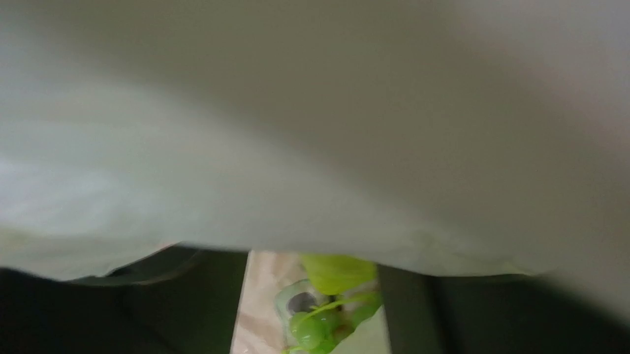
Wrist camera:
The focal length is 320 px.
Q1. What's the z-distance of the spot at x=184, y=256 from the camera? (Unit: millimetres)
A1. ~88 mm

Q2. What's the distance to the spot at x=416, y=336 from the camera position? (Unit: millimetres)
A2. ~74 mm

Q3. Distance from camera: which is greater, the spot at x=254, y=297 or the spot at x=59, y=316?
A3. The spot at x=254, y=297

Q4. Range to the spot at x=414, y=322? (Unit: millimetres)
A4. ~75 mm

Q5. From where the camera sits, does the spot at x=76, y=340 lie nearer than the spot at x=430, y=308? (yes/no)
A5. Yes

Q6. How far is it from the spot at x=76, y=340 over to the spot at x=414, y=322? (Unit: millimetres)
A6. ~66 mm

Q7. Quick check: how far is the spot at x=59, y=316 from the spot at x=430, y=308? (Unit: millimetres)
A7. ~61 mm

